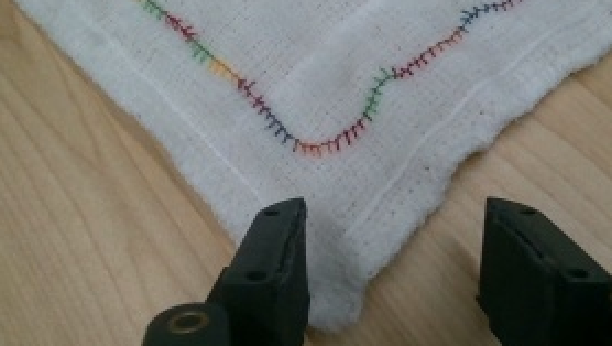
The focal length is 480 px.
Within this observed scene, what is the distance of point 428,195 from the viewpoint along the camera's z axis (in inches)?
4.62

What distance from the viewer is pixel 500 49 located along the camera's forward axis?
0.437 ft

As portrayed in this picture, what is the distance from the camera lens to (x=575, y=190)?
114 mm

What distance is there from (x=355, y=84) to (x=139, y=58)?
0.203 ft

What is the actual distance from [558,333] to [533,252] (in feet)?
0.04

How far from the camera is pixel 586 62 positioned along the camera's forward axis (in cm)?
12.8

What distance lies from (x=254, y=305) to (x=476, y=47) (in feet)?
0.34

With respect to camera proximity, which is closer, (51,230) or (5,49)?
(51,230)

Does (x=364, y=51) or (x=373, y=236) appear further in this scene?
(x=364, y=51)

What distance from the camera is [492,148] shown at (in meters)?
0.12

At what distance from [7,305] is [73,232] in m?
0.02

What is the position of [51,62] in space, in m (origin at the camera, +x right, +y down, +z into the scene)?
(-0.072, -0.031, 0.147)

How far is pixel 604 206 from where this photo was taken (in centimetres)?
11.1

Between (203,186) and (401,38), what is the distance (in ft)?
0.23

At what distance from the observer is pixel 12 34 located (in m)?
0.15

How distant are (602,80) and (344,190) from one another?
78 millimetres

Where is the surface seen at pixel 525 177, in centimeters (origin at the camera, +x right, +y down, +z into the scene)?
(5.6, 0.1, 11.6)

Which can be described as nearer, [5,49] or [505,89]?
[505,89]

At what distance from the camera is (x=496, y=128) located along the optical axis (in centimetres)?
12.3

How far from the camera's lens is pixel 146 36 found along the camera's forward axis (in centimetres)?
14.6

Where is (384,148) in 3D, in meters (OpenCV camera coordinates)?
(0.021, -0.006, 0.124)
